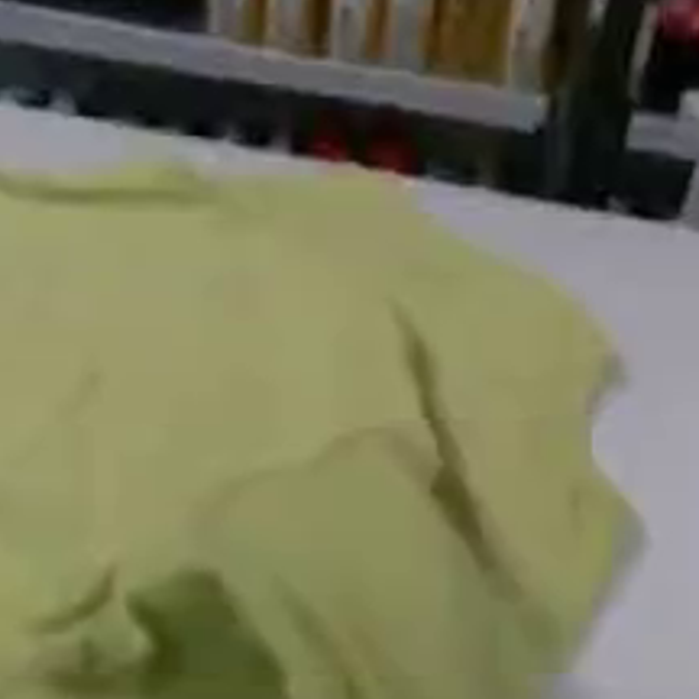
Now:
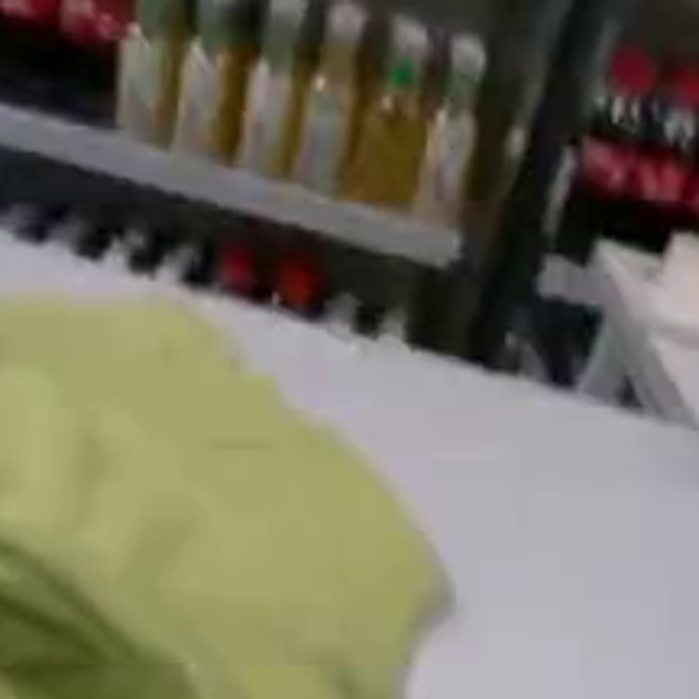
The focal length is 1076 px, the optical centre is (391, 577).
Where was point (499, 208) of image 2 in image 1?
[583, 68]
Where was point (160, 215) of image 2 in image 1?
[252, 111]
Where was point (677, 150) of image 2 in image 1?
out of view
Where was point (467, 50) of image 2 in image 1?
out of view
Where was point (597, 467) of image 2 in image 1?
out of view
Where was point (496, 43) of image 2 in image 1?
out of view
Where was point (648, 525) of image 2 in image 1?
out of view
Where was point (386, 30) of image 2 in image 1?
out of view
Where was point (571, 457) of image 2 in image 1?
out of view
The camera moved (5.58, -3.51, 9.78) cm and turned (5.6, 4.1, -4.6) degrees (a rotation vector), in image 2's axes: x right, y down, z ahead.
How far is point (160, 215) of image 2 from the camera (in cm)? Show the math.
Match in image 1: (252, 111)
Lens distortion: small
With the camera's turn undone = (252, 111) rotated by (-5.6, -4.1, 4.6) degrees = (212, 215)
Shift in x = 212 − 160 = 52 px
Pixels from centre = 212 − 391 = -179 px
Depth = (focal length × move right − pixels from centre × move ahead) / shift = (1076 × 5.58 − (-179) × 9.78) / 52 = (6004.08 − (-1750.62)) / 52 = 7754.7 / 52 = 149.1 cm
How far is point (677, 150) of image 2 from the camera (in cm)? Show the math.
Match in image 1: out of view, so can't triangulate
Depth by eye ≈ 125.6 cm
